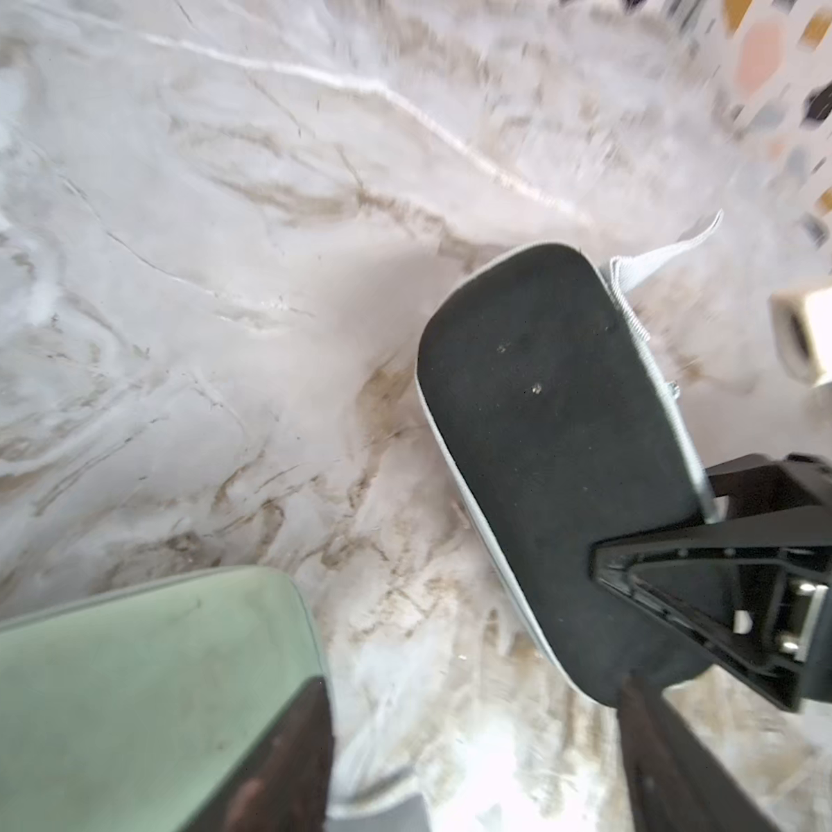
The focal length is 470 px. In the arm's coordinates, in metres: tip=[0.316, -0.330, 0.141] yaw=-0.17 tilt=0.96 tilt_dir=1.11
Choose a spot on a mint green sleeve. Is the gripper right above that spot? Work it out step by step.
Mint green sleeve: at (61, 692)
Where the gripper would land: (371, 679)
Gap right in the picture ≈ -0.098 m
Gap up in the picture ≈ -0.001 m
Picture right, in the arm's axes = (cos(yaw), sin(yaw)) = (cos(-0.17), sin(-0.17)) = (0.986, -0.169)
Picture up, in the arm's axes = (-sin(yaw), cos(yaw)) = (0.169, 0.986)
Move = gap right × picture right + gap up × picture up = -0.098 × (0.986, -0.169) + (-0.001) × (0.169, 0.986) = (-0.097, 0.016) m
Goal = tip + move = (0.316, -0.330) + (-0.097, 0.016) = (0.219, -0.314) m
Length of the move = √((-0.097)² + 0.016²) = 0.098 m
Lined up (within 0.02 m)? 0.098 ≥ 0.02, so no
